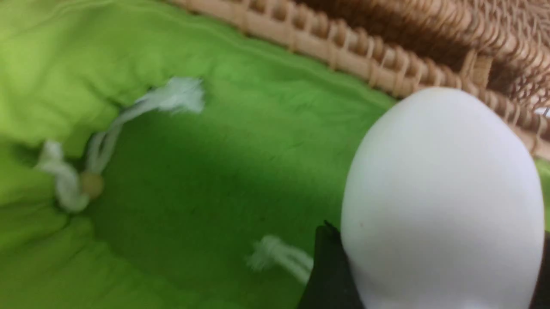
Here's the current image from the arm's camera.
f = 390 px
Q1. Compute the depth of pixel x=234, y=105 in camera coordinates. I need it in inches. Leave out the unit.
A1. 8

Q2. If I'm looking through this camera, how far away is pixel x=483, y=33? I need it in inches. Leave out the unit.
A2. 5

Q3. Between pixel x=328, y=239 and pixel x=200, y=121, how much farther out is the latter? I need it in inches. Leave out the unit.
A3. 4

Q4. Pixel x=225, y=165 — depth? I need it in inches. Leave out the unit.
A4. 9

